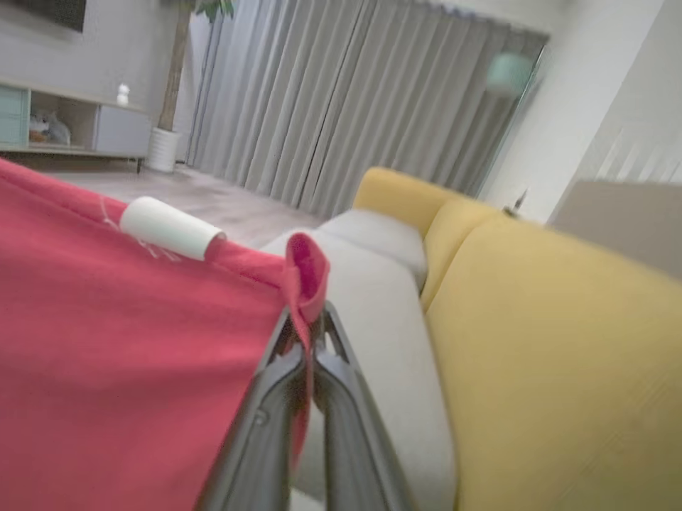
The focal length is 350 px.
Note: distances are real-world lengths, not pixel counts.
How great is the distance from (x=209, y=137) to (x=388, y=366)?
3.684 metres

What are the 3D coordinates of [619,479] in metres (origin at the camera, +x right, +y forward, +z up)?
(0.277, 0.345, -0.222)

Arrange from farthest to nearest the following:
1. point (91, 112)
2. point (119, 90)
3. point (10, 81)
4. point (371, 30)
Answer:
1. point (371, 30)
2. point (119, 90)
3. point (91, 112)
4. point (10, 81)

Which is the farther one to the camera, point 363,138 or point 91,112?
point 363,138

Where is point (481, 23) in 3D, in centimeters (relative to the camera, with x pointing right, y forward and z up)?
(113.5, 307.5, 188.6)

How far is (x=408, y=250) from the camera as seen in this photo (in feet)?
5.956

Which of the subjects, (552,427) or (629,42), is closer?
(552,427)

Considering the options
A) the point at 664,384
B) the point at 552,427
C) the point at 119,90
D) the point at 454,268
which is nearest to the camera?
the point at 664,384

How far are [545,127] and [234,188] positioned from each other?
8.526 feet

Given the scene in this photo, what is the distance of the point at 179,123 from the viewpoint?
11.010ft

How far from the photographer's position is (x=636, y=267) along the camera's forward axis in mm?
559

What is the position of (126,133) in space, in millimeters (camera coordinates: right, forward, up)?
(-1576, 2495, 909)

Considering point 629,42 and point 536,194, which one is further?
point 536,194

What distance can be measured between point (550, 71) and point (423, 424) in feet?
9.312

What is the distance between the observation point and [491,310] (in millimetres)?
776

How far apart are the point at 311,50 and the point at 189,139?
5.016ft

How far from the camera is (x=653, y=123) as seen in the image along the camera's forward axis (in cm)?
137.3

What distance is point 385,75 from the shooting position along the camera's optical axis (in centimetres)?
328.2

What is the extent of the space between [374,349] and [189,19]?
3.314 metres

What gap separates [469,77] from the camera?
10.383ft

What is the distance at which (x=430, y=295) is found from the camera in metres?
1.525

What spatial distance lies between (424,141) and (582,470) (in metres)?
3.251

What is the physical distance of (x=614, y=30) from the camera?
168.5 centimetres
